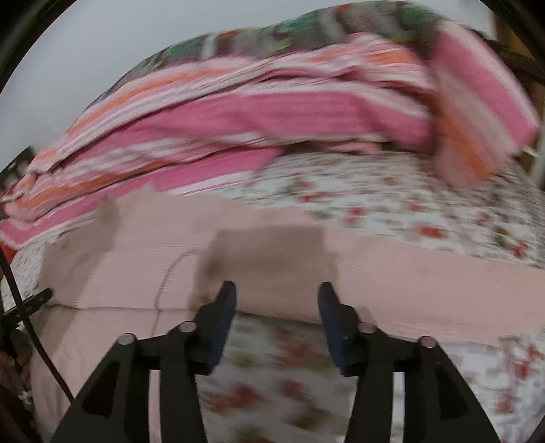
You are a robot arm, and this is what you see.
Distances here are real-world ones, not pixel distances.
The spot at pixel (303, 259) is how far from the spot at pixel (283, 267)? 0.019 meters
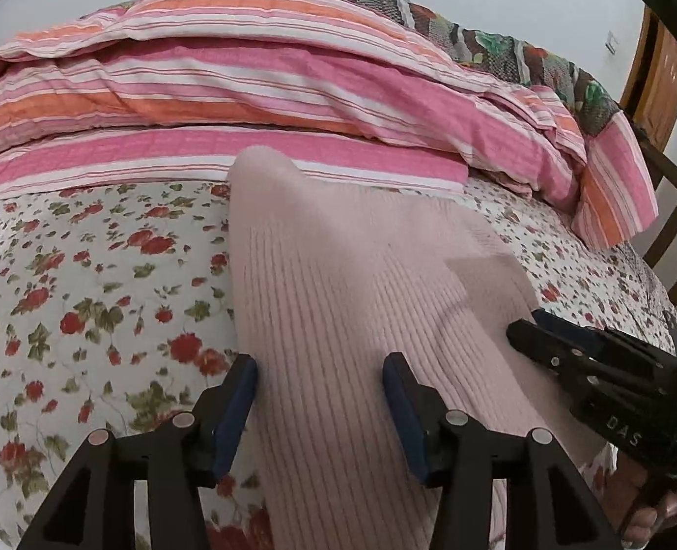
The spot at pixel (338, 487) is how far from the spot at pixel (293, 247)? 0.118 meters
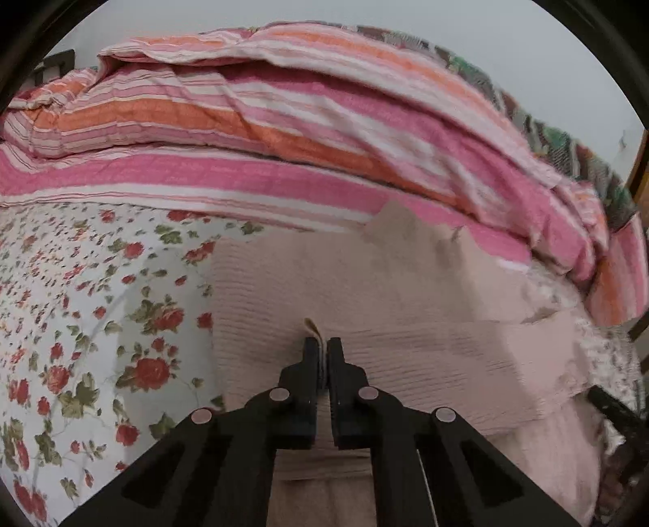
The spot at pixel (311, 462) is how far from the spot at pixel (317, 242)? 0.165 meters
